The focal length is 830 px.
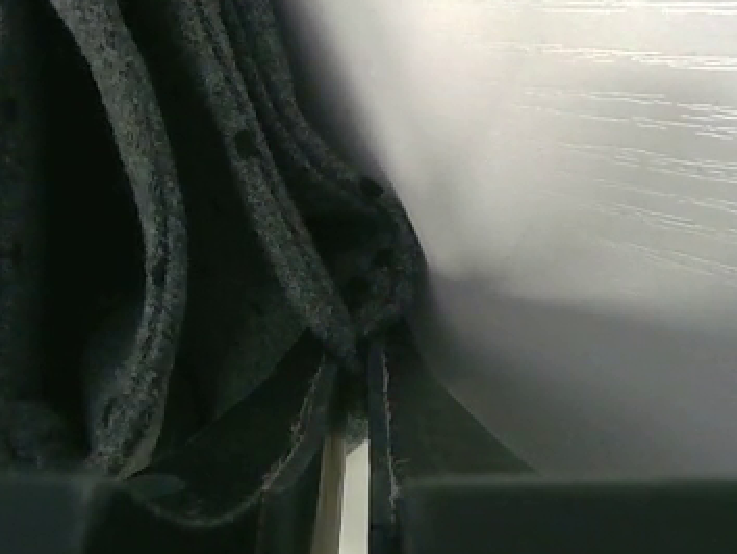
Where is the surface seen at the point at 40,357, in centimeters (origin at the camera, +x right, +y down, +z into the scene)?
(-5.7, 1.4, 14.5)

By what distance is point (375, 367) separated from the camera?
0.114 m

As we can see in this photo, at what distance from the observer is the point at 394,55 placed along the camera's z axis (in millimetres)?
117

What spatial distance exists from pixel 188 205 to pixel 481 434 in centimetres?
7.0

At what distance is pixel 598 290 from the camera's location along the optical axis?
0.341 feet

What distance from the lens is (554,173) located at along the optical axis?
0.102m

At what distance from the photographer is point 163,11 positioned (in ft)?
0.409

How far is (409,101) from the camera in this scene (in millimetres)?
119

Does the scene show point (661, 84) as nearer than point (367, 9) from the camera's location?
Yes

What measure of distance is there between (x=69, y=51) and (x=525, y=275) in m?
0.085

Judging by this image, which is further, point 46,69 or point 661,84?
point 46,69

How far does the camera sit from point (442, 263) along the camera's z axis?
0.128 m

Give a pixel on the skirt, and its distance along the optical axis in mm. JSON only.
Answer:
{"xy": [57, 132], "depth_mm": 143}

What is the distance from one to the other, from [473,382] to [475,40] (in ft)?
0.187

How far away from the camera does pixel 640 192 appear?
93 millimetres

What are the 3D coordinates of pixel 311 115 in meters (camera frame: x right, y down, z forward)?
(-0.010, -0.027, 0.139)

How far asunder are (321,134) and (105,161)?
4.1 centimetres

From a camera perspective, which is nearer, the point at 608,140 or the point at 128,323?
the point at 608,140
